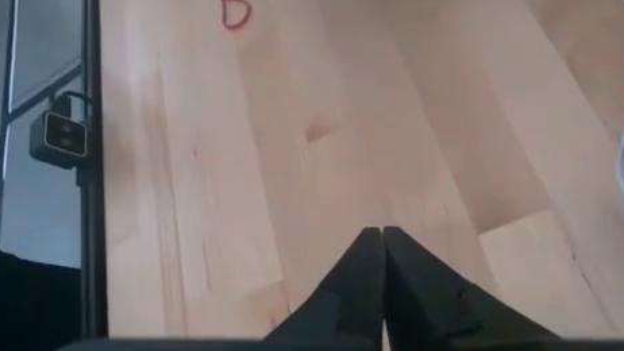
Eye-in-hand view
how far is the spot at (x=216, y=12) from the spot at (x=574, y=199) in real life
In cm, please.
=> 37.2 centimetres
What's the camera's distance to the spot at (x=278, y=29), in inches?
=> 16.0 inches
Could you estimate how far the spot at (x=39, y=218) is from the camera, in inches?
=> 66.6 inches
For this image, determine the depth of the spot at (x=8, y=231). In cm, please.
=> 176.4 centimetres
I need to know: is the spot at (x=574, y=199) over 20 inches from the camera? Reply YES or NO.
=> NO
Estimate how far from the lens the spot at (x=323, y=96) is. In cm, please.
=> 36.0 centimetres
